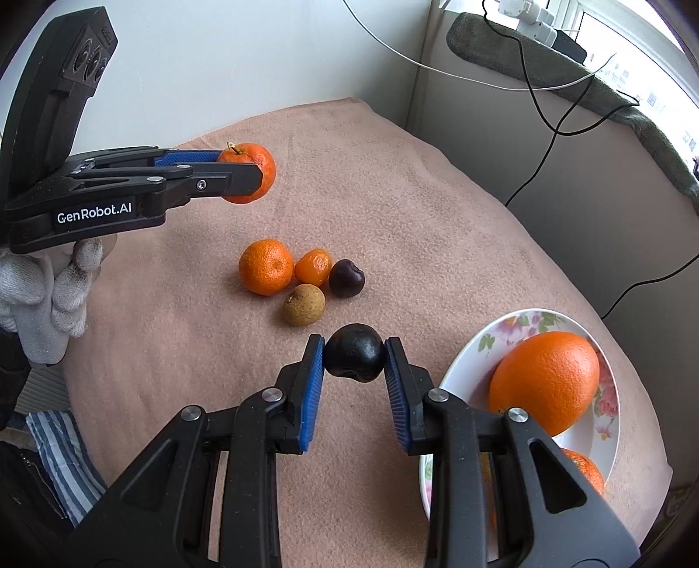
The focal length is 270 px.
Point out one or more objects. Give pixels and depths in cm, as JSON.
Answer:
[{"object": "brown longan", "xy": [304, 305], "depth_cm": 15.6}, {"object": "floral plate", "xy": [524, 321], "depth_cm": 14.8}, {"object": "small tangerine", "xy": [313, 268], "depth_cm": 17.5}, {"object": "dark cherry", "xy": [346, 278], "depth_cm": 17.3}, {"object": "dark plum", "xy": [355, 353], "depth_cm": 10.6}]

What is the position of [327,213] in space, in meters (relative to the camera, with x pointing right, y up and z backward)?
(-0.020, 0.052, -0.220)

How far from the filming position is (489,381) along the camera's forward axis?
141 millimetres

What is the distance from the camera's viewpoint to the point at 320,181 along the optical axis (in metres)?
0.242

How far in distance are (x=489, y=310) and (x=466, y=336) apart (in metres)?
0.032

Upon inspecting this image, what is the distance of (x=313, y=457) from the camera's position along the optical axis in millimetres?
124

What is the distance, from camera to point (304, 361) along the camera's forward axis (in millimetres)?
96

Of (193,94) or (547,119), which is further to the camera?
(547,119)

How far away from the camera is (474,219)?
0.229 meters

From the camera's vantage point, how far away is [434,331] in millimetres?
172

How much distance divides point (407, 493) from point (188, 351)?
0.161m

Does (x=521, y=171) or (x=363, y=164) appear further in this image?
(x=521, y=171)

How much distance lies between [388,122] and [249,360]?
1.069ft

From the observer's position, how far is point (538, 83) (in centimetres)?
21.5

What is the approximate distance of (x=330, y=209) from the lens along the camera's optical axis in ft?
0.734

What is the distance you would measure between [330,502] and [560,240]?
1.358ft

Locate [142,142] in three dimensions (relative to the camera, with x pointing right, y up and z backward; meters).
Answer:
(-0.242, 0.156, -0.212)

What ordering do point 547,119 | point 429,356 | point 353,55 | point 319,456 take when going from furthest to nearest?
point 353,55
point 547,119
point 429,356
point 319,456
